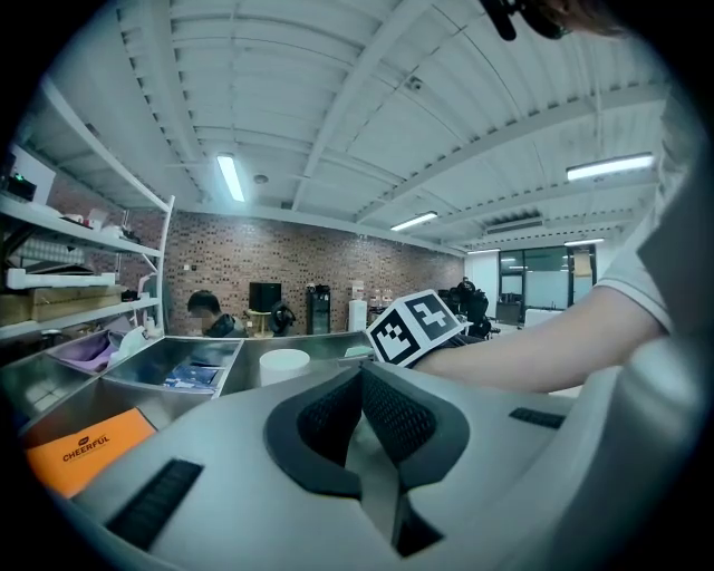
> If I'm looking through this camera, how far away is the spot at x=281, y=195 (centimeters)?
286.4
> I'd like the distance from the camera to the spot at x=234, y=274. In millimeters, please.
2700
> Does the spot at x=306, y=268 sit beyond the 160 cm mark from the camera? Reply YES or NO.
YES.
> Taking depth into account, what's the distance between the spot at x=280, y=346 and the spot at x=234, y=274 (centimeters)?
314.8
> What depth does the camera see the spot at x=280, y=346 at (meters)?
0.391
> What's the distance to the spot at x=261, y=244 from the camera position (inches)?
115.9
